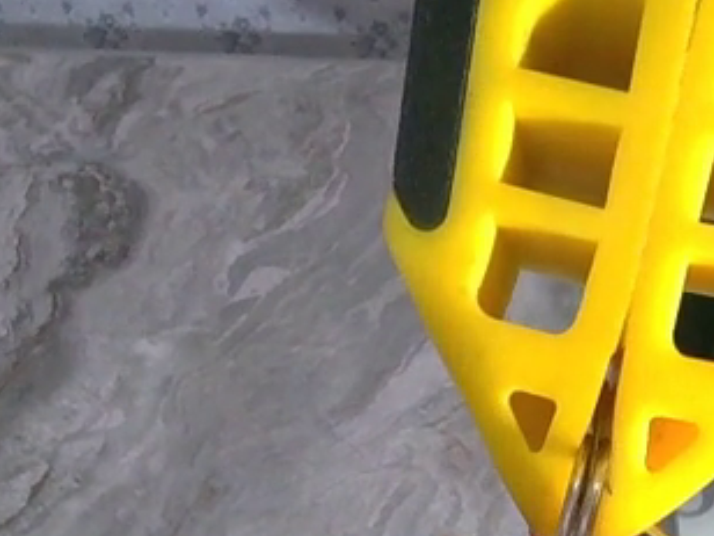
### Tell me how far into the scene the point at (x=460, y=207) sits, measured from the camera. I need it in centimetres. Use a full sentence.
The distance between the lens and the point at (x=460, y=207) is 8.8 centimetres.

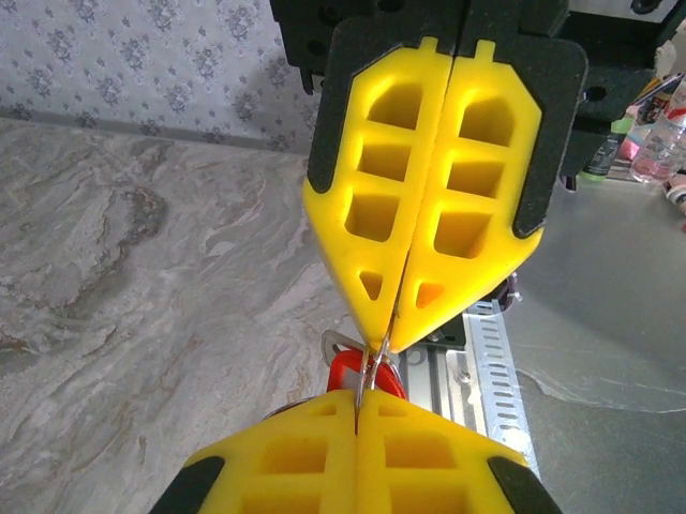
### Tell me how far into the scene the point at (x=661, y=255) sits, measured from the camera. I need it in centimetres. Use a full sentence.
The distance between the lens and the point at (x=661, y=255) is 57.7 centimetres.

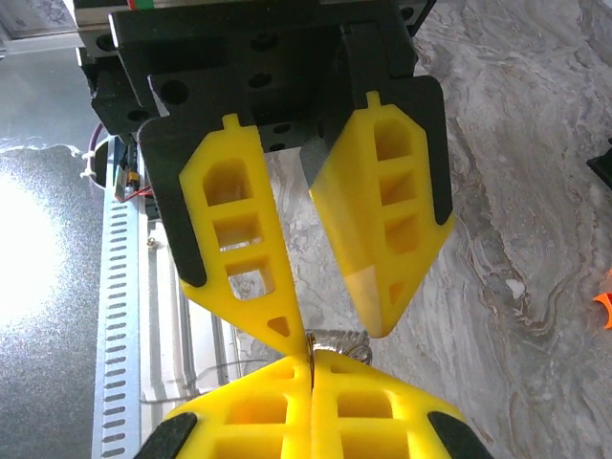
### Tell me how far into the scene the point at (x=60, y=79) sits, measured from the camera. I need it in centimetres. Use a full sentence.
The distance between the lens and the point at (x=60, y=79) is 54.4 centimetres.

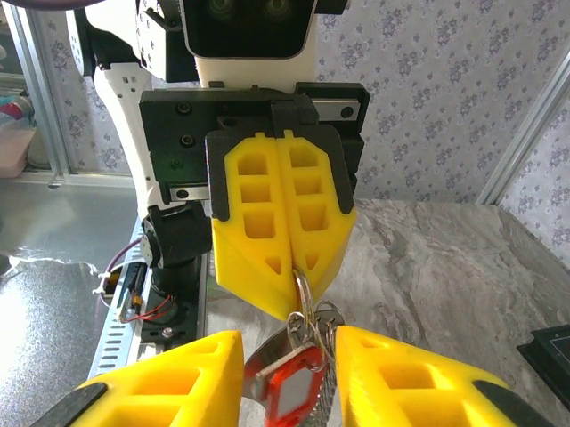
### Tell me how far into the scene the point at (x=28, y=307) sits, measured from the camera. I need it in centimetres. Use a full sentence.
The distance between the lens and the point at (x=28, y=307) is 45.9 centimetres.

